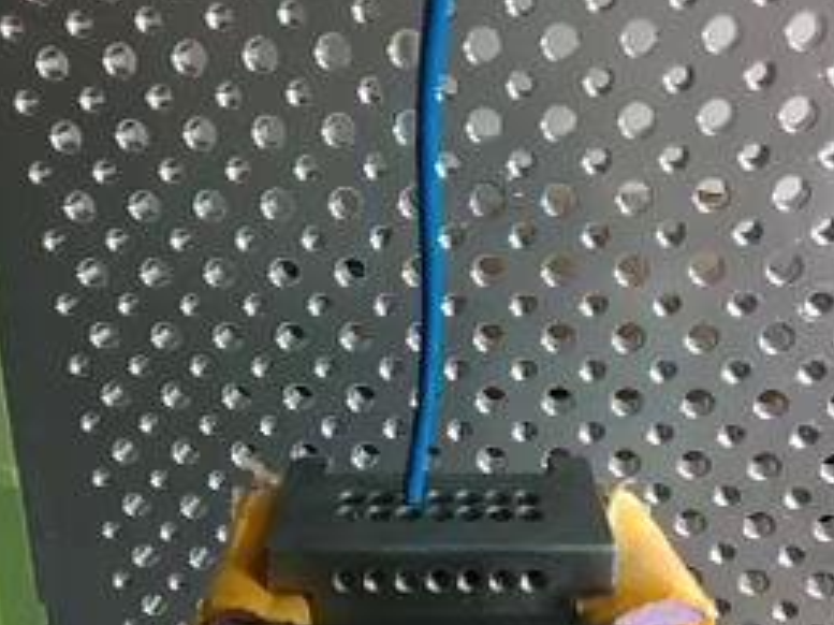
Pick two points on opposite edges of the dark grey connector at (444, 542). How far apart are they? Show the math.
Real span ≈ 4.1 cm
Edge pixels: (268, 542), (613, 542)
Span in the image = 613 - 268 = 345 px
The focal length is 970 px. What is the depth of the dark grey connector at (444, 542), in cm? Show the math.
Depth = focal length · real span / span in the image = 970 · 4.1 / 345 = 11.5 cm
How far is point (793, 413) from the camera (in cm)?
28.0
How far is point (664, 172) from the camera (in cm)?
25.9
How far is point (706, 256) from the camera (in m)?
0.268
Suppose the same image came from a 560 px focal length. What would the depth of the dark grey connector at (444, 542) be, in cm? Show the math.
Depth = focal length · real span / span in the image = 560 · 4.1 / 345 = 6.7 cm
